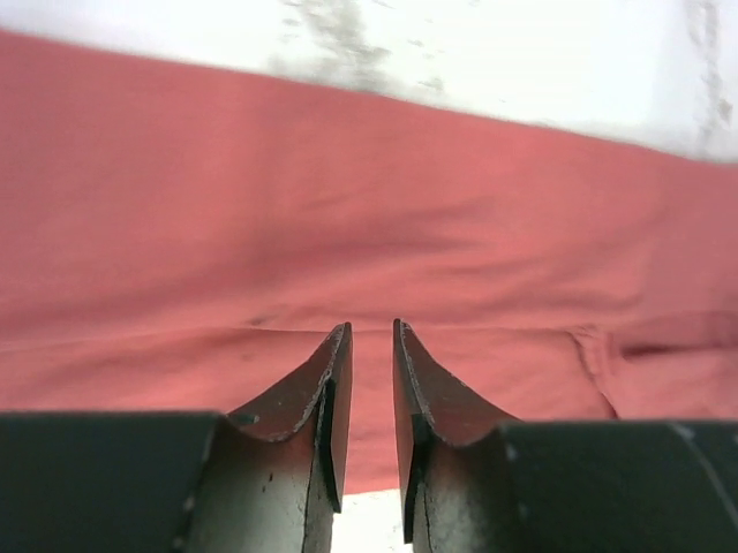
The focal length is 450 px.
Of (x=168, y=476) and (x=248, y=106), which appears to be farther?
(x=248, y=106)

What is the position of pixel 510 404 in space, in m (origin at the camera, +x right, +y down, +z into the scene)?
(0.091, 0.085, 0.305)

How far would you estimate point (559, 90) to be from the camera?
10.47 inches

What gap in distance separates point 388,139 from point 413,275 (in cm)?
7.6

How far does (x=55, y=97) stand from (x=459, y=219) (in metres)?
0.200

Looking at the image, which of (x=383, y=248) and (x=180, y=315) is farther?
(x=383, y=248)

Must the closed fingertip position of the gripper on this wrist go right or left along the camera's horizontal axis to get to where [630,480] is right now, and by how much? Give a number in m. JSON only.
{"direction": "right", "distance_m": 0.019}

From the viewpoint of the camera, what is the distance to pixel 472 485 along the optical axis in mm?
41

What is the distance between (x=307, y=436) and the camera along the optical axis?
6.3 cm

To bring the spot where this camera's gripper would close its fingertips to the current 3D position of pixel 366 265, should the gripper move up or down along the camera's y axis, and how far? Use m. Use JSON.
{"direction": "up", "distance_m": 0.026}

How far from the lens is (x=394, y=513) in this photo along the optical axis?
294 millimetres

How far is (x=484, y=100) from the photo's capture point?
0.252 meters

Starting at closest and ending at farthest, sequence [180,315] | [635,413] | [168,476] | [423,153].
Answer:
[168,476] < [180,315] < [423,153] < [635,413]

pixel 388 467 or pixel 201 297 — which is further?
pixel 388 467

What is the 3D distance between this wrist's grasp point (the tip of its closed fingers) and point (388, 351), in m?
0.118

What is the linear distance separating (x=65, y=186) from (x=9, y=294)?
53mm

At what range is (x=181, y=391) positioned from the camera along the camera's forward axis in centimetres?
22.9

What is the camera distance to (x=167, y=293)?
0.709ft

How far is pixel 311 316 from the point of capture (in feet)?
0.802

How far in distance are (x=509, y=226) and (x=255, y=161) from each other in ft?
0.489

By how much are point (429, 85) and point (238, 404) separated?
0.198 meters

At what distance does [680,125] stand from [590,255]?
0.366 feet

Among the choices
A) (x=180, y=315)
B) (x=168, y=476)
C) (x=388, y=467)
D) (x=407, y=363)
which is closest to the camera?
(x=168, y=476)

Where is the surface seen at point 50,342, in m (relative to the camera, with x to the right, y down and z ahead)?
(-0.149, 0.029, 0.204)

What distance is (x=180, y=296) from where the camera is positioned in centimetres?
21.9

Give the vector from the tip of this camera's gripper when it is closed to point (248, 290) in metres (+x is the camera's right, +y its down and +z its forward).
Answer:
(-0.063, -0.012, 0.081)

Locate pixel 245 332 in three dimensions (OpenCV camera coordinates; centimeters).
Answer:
(-6.8, 2.8, 23.4)
